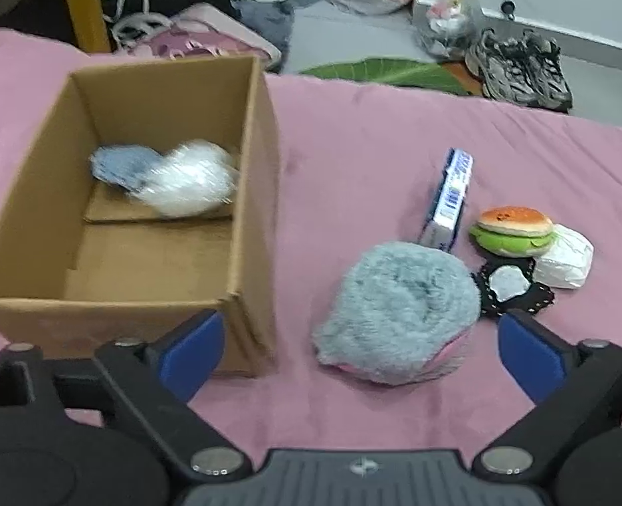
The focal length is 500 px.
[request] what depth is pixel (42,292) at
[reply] Approximately 29.2cm.
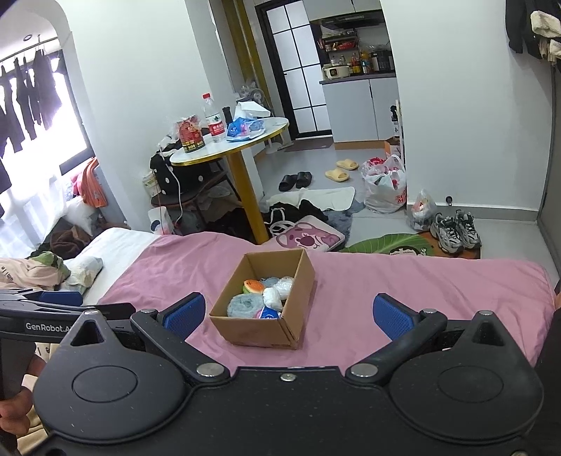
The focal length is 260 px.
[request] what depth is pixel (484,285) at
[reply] Approximately 43.0cm.
